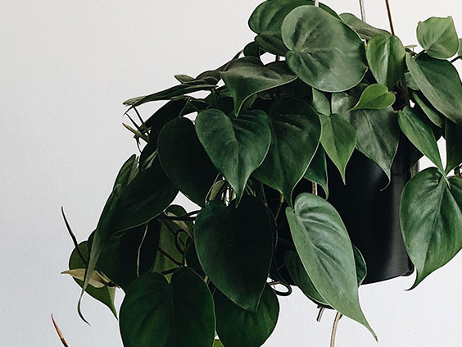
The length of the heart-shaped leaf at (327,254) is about 11 centimetres.
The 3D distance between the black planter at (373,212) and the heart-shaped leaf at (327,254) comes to 11 centimetres.
